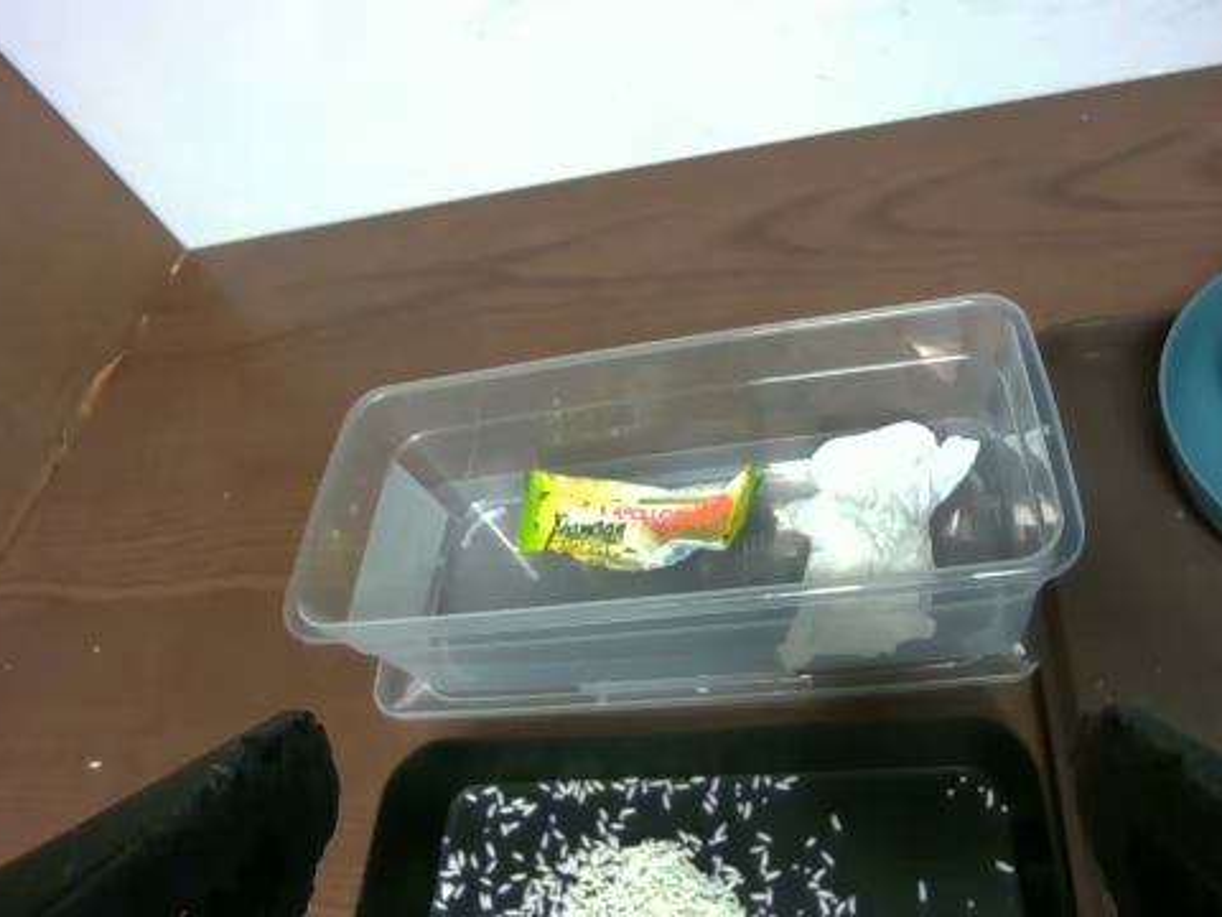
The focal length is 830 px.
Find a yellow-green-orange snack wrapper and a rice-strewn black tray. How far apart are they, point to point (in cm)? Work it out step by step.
Yellow-green-orange snack wrapper: pixel (627, 526), depth ≈ 42.3 cm
Rice-strewn black tray: pixel (922, 785), depth ≈ 34.1 cm
Gap across the image ≈ 16.4 cm
Depth gap = 42.3 - 34.1 = 8.2 cm
Total distance = √(gap across the image² + depth gap²) = √(16.4² + 8.2²) = 18.3 cm
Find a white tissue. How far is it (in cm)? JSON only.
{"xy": [882, 472], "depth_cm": 39.4}
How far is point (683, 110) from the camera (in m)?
0.60
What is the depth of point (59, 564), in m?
0.55
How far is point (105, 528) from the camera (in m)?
0.56
